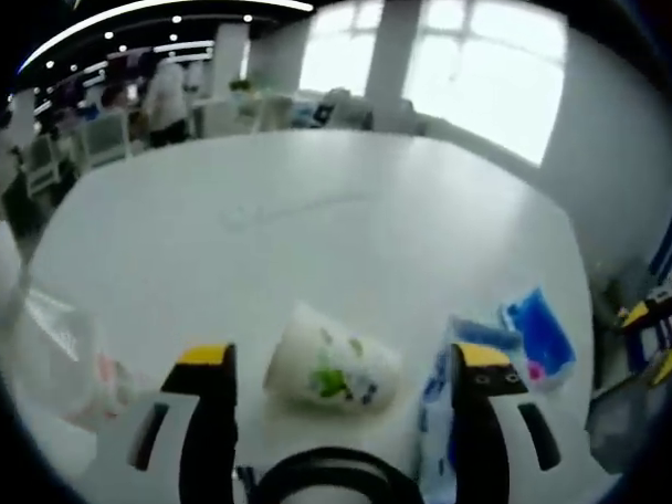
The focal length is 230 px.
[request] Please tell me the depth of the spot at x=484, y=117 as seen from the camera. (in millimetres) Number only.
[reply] 1667
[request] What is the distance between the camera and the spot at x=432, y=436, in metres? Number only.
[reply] 0.134
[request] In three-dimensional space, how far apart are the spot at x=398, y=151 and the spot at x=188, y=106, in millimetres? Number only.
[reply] 2192
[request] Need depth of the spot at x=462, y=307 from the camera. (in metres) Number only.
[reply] 0.259
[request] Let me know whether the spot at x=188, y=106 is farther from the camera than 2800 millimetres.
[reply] no
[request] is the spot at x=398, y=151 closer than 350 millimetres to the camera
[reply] no
